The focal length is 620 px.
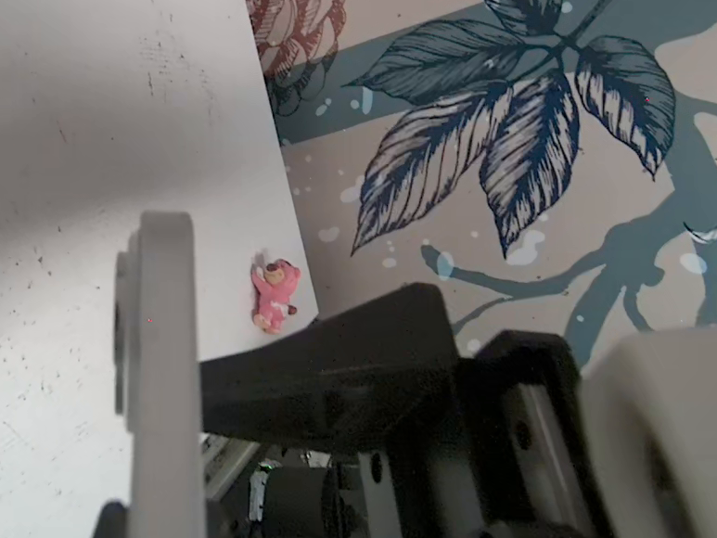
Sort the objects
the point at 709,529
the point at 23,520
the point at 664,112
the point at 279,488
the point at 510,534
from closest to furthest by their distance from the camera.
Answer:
the point at 709,529, the point at 510,534, the point at 23,520, the point at 279,488, the point at 664,112

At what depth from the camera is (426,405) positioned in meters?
0.177

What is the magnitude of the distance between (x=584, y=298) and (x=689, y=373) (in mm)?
680

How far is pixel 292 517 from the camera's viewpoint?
1.666ft

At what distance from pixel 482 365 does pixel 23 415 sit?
24.5 cm

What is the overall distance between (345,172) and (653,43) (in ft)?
1.012

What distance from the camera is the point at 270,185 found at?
67.8cm

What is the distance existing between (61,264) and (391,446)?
239 millimetres

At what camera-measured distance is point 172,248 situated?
0.284 ft

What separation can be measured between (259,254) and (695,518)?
1.840 feet

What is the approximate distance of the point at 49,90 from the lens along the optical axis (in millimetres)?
349

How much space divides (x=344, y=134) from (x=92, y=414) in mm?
484

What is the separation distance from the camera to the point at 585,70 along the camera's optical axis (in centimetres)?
68.6

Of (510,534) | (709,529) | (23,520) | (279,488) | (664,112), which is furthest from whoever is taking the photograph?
(664,112)

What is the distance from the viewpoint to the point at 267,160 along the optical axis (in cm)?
68.2

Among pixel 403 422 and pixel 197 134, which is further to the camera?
pixel 197 134

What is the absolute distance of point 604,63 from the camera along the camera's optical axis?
0.681 metres

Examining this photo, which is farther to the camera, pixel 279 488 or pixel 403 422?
pixel 279 488

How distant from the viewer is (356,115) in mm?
752

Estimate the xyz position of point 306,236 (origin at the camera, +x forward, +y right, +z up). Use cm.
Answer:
(80.7, -6.8, 3.8)

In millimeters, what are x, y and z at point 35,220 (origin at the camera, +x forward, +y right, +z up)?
(327, -182, 23)

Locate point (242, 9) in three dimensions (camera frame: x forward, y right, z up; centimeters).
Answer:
(67.5, -12.5, 27.1)

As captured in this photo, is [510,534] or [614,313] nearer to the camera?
[510,534]
